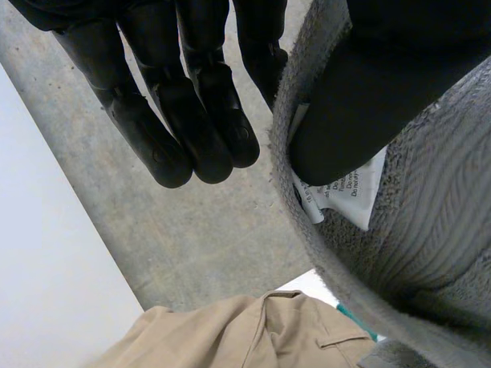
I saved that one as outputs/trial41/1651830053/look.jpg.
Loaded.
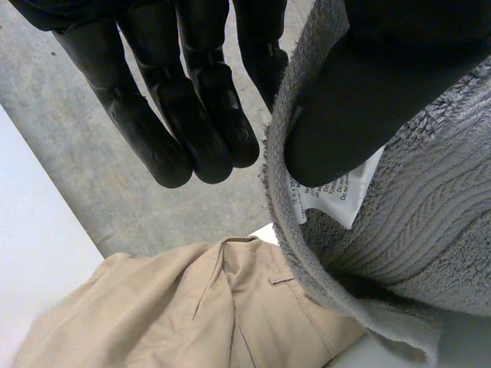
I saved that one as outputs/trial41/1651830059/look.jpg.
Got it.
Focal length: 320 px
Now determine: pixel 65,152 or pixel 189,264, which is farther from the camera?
Pixel 65,152, by depth.
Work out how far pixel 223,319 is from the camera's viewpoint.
It's 11.4 inches away.
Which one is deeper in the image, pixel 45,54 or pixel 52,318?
Probably pixel 45,54.
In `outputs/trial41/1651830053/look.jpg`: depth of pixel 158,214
23.8 inches or so.
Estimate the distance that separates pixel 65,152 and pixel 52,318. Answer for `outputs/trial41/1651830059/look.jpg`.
13.4 inches or so.
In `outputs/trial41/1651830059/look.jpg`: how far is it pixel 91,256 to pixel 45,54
Around 14.4 inches, point to point.
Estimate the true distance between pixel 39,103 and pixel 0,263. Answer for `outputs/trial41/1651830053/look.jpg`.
About 13.1 inches, straight-line.
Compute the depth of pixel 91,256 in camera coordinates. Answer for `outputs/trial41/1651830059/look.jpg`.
I'd estimate 22.1 inches.
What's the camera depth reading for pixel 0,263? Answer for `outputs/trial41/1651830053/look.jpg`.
Depth: 15.1 inches.
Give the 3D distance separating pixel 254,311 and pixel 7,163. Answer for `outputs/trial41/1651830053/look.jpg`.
I'd say 17.0 inches.
